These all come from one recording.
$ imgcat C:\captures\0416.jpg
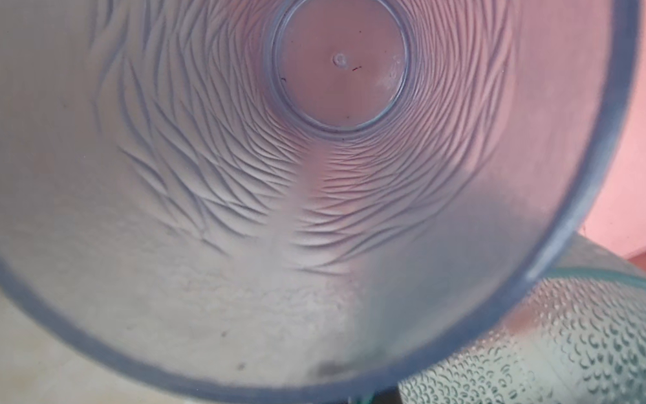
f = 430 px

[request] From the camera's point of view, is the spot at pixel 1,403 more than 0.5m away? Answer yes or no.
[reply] No.
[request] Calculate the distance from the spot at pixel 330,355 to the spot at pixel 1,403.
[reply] 0.26m.
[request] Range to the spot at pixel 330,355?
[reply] 0.06m.
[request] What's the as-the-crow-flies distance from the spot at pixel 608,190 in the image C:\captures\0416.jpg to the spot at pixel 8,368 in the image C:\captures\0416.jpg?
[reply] 0.30m.
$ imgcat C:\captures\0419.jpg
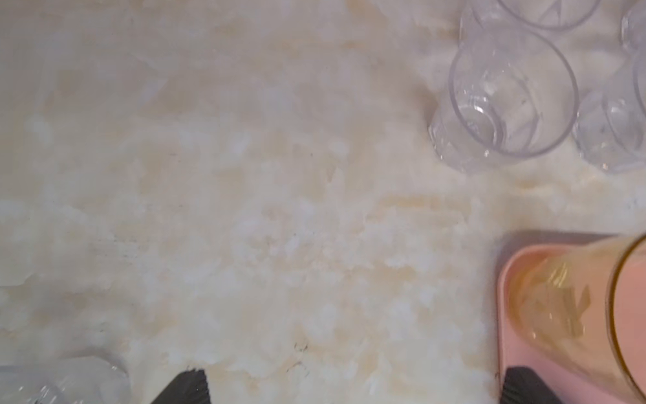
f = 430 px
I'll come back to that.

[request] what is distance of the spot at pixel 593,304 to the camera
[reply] 0.20m.
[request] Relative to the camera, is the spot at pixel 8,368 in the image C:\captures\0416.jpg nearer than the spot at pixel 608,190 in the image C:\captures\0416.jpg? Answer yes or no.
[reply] No.
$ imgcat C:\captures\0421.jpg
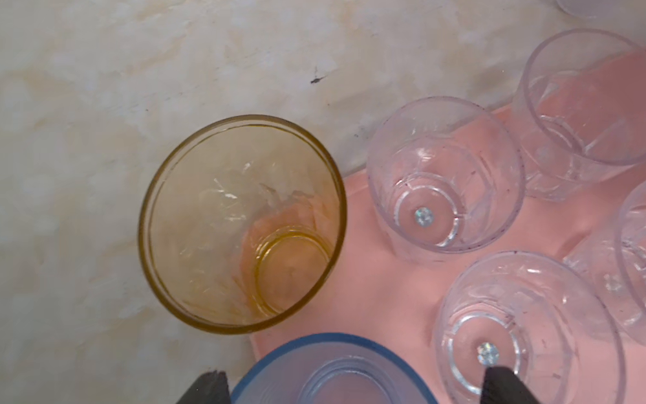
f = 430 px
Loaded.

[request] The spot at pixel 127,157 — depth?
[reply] 0.35m.
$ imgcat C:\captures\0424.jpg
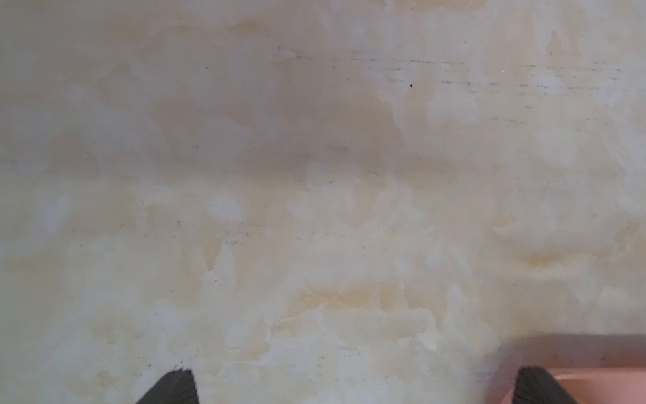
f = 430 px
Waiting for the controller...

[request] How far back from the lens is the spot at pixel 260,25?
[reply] 0.21m.
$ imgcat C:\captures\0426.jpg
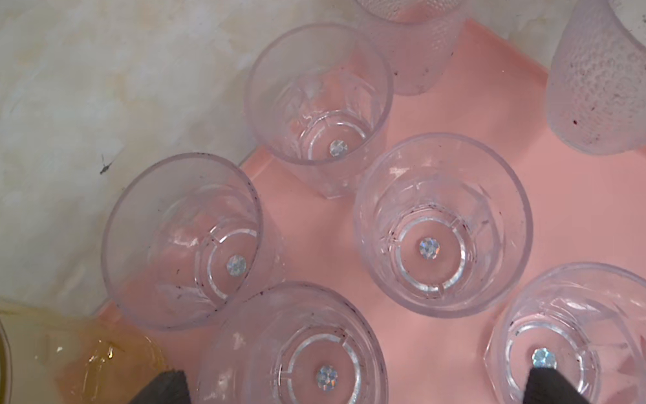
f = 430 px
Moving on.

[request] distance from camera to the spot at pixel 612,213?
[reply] 0.27m.
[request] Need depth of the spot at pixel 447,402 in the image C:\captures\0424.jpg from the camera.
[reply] 0.21m.
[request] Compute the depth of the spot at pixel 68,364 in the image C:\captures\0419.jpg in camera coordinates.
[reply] 0.30m.
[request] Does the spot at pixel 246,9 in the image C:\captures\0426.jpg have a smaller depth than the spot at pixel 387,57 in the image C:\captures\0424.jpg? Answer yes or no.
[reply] No.
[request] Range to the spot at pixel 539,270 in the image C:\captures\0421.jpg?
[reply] 0.22m.
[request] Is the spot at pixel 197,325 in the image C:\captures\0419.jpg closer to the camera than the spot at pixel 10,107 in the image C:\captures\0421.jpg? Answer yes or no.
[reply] Yes.
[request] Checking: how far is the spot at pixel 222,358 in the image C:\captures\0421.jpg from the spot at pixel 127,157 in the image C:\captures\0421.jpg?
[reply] 0.16m.
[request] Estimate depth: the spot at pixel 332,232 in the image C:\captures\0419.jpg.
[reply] 0.34m.
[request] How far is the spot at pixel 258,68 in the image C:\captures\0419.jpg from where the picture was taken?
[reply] 0.35m.
